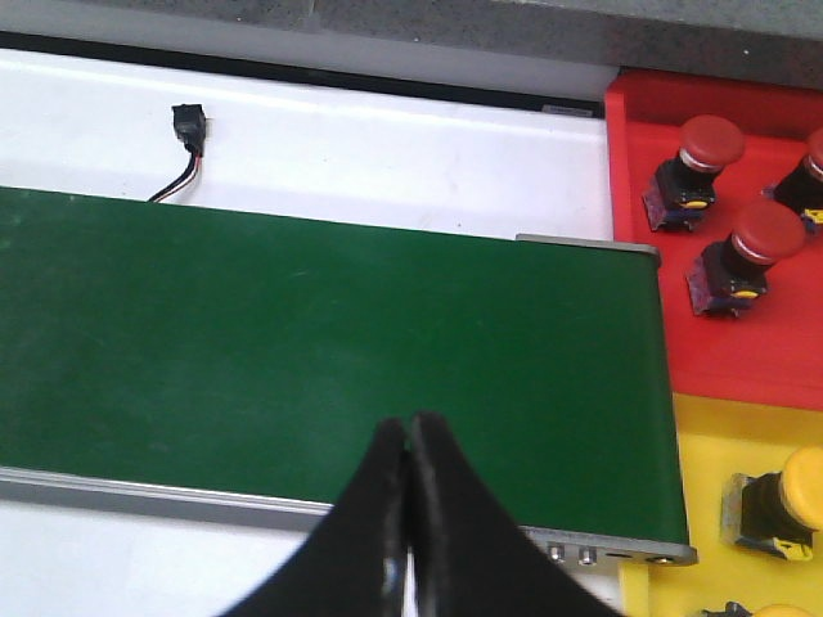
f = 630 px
[INFO] the yellow button at <801, 482> approach-axis distance ahead of gripper: 13 cm
[INFO] the red tray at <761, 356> approach-axis distance ahead of gripper: 25 cm
[INFO] the red button at <710, 138> approach-axis distance ahead of gripper: 28 cm
[INFO] lateral and vertical gripper move to the yellow button at <801, 482>: Right by 17 cm; down by 10 cm
[INFO] side offset from the gripper to the red button at <710, 138>: Right by 17 cm
